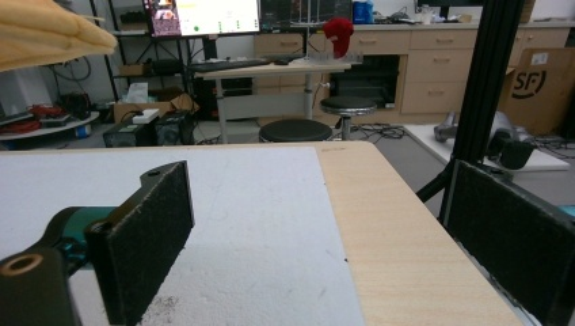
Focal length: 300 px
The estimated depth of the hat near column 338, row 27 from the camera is 1.5 metres.
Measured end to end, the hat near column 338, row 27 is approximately 0.2 metres.
